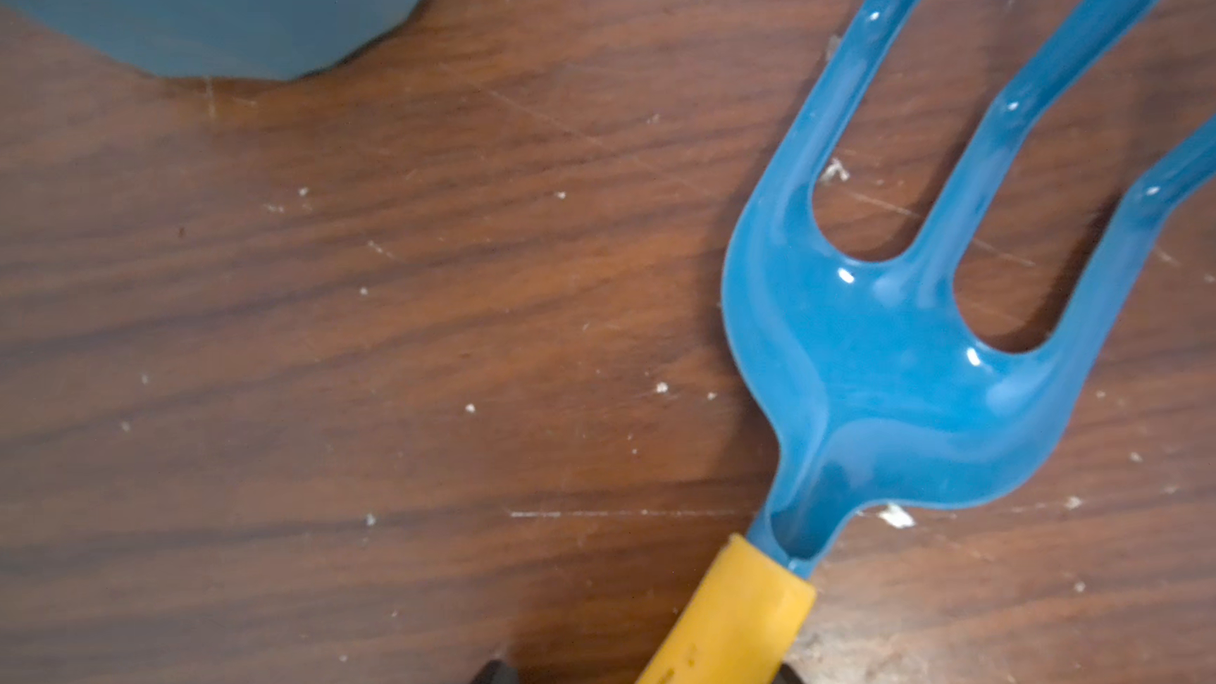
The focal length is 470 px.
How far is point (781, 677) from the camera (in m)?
0.085
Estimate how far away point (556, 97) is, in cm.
9.8
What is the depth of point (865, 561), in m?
0.097
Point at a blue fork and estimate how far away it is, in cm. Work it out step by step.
Pixel: (909, 415)
Edges: (725, 262), (1022, 481)
Size in the image = √((1022 − 725)² + (481 − 262)²) = 369 px
Real size ≈ 7.1 cm
Depth = focal length × real size / size in the image = 470 × 7.1 / 369 = 9.0 cm
